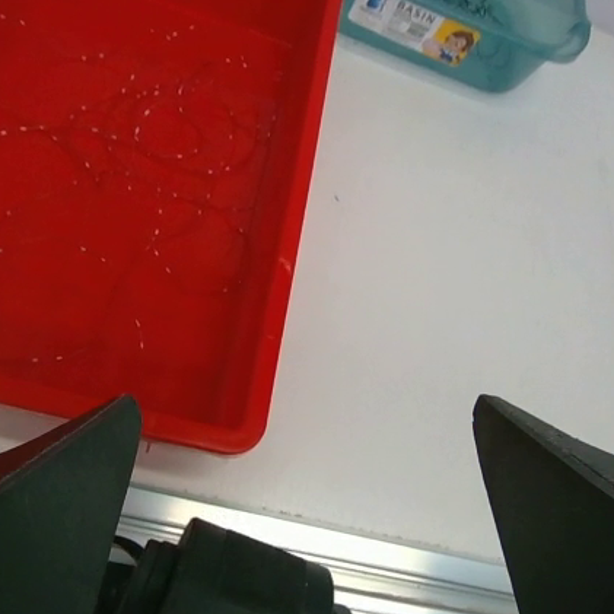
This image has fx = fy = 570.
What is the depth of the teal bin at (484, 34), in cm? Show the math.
Real size ≈ 25.0 cm
Edges: (349, 35), (588, 35)
Apparent size = 588 - 349 = 239 px
Depth = focal length * real size / apparent size = 570 * 25.0 / 239 = 59.6 cm
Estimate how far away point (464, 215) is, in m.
0.546
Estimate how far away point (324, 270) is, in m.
0.472
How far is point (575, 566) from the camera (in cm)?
9.3
